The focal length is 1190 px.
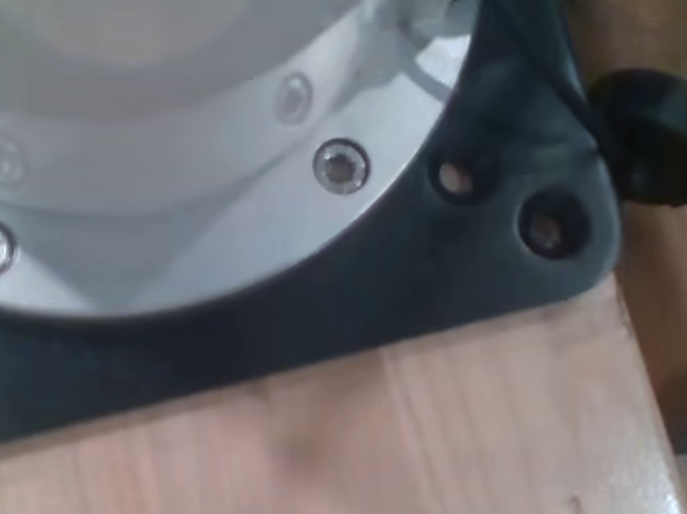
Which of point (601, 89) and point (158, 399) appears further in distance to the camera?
point (601, 89)

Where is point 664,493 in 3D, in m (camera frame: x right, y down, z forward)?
(0.053, 0.039, 0.199)

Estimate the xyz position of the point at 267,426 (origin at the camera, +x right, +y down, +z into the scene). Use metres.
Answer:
(-0.012, 0.027, 0.190)

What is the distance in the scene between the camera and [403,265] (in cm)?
18.2

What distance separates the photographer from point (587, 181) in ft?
0.667

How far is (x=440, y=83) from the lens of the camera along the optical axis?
7.12 inches

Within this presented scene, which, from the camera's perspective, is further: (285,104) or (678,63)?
(678,63)

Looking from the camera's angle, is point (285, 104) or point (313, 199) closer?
point (285, 104)

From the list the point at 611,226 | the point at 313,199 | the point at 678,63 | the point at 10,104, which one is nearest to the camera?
the point at 10,104

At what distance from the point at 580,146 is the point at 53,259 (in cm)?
9.2

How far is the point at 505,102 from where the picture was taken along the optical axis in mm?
188

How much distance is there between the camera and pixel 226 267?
17.0cm

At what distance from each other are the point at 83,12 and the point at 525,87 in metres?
0.129

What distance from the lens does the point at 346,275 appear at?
175 mm

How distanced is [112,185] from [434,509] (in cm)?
9.1

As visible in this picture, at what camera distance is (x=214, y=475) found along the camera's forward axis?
0.187 meters

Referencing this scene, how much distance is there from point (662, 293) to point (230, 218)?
876mm

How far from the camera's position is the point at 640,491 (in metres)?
0.198

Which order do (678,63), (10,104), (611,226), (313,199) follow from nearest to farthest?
(10,104)
(313,199)
(611,226)
(678,63)

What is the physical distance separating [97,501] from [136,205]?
0.218 ft

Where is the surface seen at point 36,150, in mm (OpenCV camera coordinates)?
(-29, -10, 113)

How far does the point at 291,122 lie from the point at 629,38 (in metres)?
0.973

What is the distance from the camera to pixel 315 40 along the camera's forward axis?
0.104m
